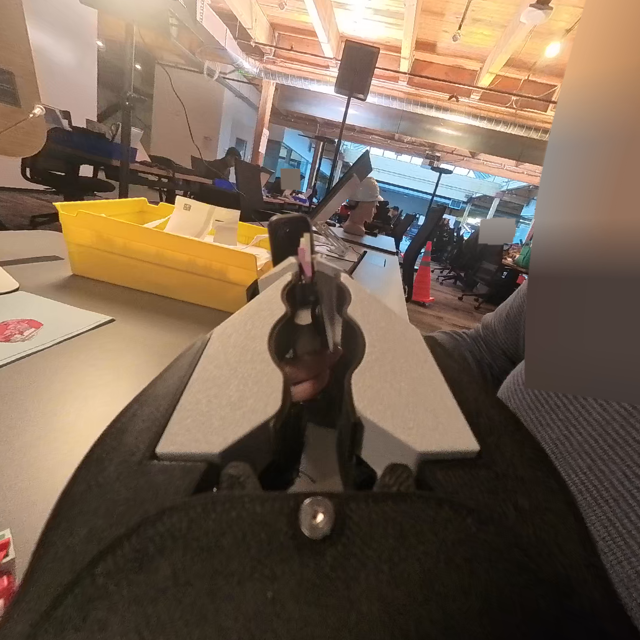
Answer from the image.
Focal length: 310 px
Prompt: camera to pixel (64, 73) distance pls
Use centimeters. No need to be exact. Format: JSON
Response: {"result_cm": 405}

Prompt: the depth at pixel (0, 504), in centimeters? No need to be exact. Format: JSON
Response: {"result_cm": 17}

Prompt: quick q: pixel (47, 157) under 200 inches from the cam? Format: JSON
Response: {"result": true}

